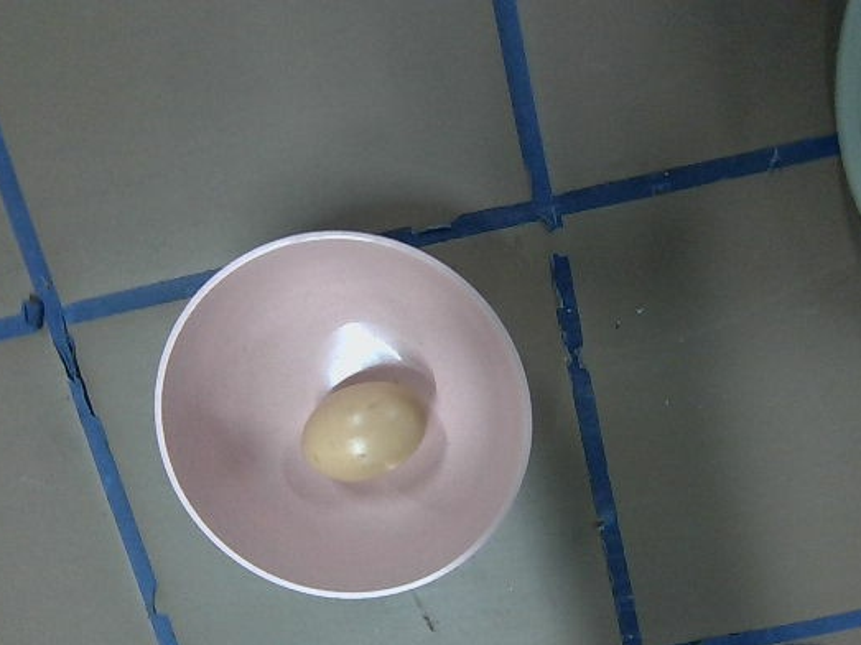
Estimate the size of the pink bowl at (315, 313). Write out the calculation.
Real span ≈ 14.0 cm
Opposite edges: (155, 414), (530, 414)
Span in the image = 530 − 155 = 375 px
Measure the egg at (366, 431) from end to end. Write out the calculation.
Real span ≈ 5.3 cm
Opposite edges: (303, 431), (423, 431)
Span in the image = 423 − 303 = 120 px
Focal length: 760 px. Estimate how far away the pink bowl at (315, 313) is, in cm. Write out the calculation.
Depth = focal length × real span ÷ span in the image = 760 × 14.0 ÷ 375 = 28.4 cm
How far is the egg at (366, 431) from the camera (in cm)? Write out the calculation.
Depth = focal length × real span ÷ span in the image = 760 × 5.3 ÷ 120 = 33.6 cm
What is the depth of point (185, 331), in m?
0.278
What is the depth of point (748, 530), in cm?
35.3
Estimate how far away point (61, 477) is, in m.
0.348
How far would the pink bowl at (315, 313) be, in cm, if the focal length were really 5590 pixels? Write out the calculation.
Depth = focal length × real span ÷ span in the image = 5590 × 14.0 ÷ 375 = 208.7 cm
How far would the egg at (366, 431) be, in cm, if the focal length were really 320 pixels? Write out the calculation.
Depth = focal length × real span ÷ span in the image = 320 × 5.3 ÷ 120 = 14.1 cm
